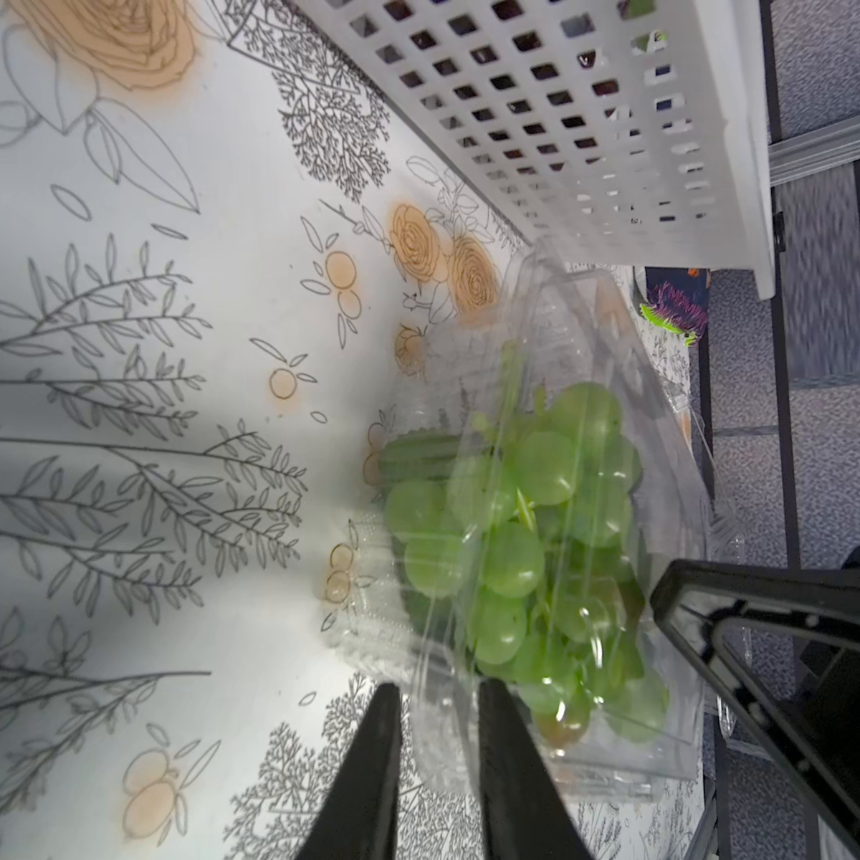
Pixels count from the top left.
The lateral shift required before the jaws line up with the leaf at (x=150, y=168) is 6.4 centimetres left.
In the plane normal to the approach direction, the tool must move to align with the white basket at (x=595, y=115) by 4.8 centimetres right and 10.1 centimetres up.
Looking through the wrist camera, the vertical separation between the gripper's forward line and the leaf at (x=150, y=168) is 8.8 centimetres up.
